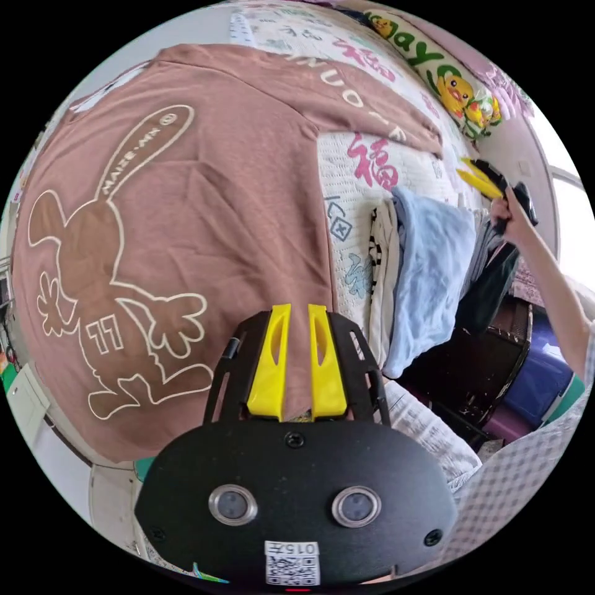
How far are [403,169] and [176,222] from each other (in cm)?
38.4

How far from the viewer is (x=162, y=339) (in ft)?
0.532

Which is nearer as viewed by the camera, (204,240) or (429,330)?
(204,240)

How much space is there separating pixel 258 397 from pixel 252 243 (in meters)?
0.154

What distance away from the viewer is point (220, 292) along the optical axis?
0.581 feet

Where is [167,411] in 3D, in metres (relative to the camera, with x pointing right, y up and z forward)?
(-0.190, -0.156, 0.176)

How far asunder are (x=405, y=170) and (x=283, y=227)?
292 millimetres

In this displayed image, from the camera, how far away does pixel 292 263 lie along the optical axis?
0.673 feet

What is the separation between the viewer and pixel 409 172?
24.8 cm

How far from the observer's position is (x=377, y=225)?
0.789 feet

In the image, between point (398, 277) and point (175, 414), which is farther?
point (398, 277)

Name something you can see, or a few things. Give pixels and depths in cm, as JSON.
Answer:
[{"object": "pink long sleeve", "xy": [185, 248], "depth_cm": 15.3}, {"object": "pale blue towel", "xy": [428, 273], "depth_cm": 25.2}, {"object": "quilted bedspread", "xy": [365, 180], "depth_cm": 22.2}]

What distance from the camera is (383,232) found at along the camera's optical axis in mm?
237

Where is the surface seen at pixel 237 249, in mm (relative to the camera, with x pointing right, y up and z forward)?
(-65, 56, 172)

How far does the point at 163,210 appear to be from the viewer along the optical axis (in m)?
0.132

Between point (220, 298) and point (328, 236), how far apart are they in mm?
153

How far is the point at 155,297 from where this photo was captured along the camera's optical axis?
0.150m

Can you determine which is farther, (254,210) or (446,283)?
(446,283)
